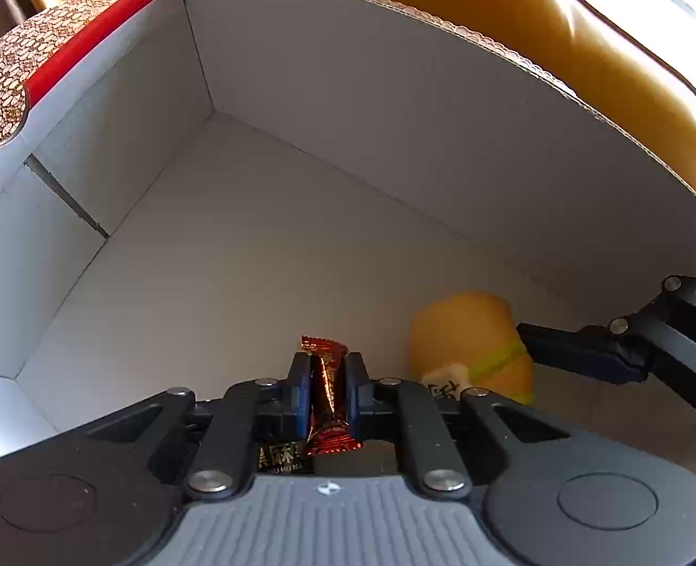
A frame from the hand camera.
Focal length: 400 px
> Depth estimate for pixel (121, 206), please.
0.176 metres
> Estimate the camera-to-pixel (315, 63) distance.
0.131 metres
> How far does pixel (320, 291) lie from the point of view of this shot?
0.178 metres
